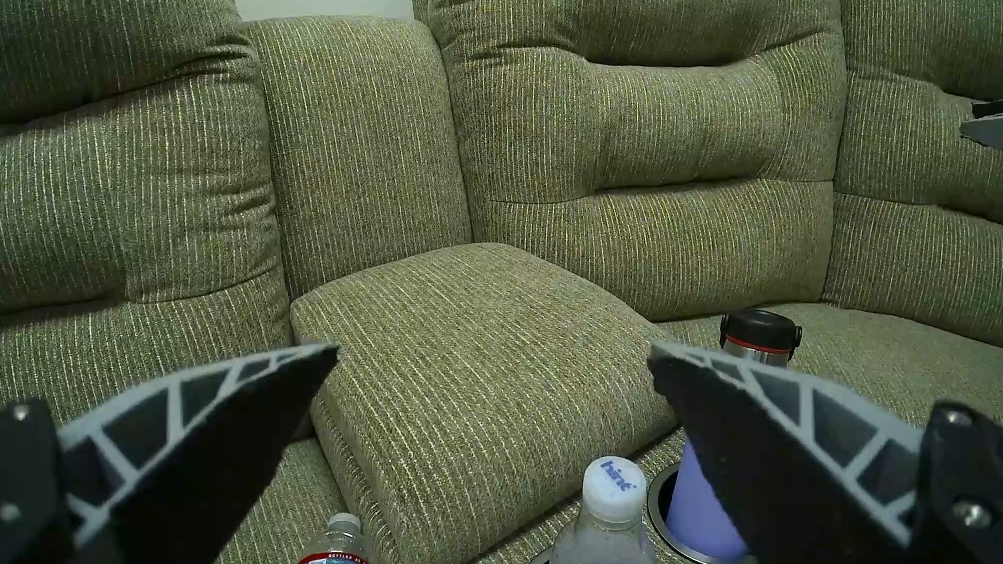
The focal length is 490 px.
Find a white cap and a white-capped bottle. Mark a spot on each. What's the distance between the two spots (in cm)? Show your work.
White cap: pixel (613, 489), depth ≈ 25.2 cm
White-capped bottle: pixel (604, 558), depth ≈ 25.6 cm
Gap across the image ≈ 4.6 cm
Depth gap = 25.6 - 25.2 = 0.4 cm
Straight-line distance = √(gap across the image² + depth gap²) = √(4.6² + 0.4²) = 4.6 cm
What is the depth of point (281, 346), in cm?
53.2
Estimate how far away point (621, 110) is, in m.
0.717
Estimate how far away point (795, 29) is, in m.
0.763
